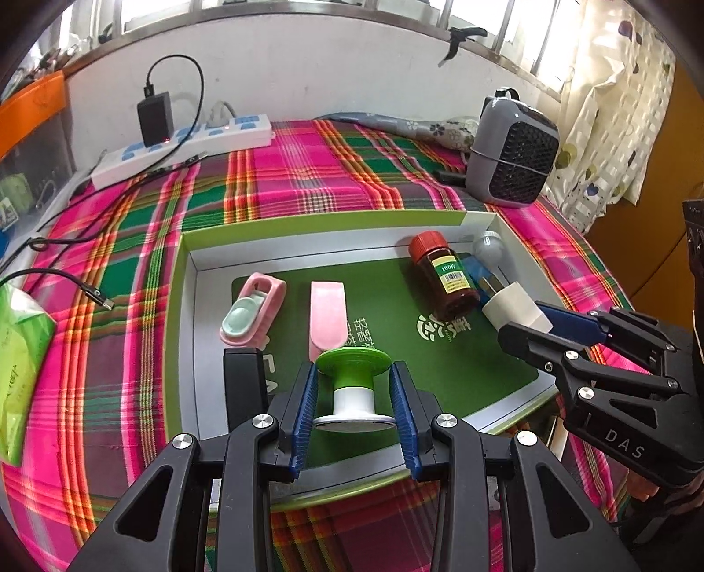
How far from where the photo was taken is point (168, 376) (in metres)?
0.093

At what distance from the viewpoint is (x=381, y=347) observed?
15.1 cm

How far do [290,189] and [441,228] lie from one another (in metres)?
0.136

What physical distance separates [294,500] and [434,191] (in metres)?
0.280

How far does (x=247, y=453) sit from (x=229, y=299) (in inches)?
4.35

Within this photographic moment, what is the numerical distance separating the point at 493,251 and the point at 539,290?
4.8 centimetres

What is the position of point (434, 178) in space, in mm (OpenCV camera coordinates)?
(102, -149, 299)

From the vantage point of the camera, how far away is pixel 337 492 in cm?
7.9

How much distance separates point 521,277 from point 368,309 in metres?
0.131

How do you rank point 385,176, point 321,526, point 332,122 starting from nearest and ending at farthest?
1. point 321,526
2. point 385,176
3. point 332,122

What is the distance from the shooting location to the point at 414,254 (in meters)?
0.175

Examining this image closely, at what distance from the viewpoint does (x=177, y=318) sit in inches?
4.61

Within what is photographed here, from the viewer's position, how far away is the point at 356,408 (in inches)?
3.91

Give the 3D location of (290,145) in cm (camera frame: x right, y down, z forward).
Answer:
(-7.7, -19.5, 29.8)

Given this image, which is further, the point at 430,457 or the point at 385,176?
the point at 385,176

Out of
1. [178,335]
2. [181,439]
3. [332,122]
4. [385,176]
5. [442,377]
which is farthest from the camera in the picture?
[332,122]

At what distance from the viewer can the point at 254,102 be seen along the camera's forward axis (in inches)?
12.99

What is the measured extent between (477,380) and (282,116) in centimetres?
45.6

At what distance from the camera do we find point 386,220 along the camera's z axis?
0.176 m

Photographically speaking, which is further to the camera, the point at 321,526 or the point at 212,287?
the point at 212,287

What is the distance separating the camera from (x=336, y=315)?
0.131 meters

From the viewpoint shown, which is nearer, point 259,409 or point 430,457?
point 430,457

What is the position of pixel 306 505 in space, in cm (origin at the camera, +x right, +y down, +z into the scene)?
(-1.5, 7.0, 7.2)
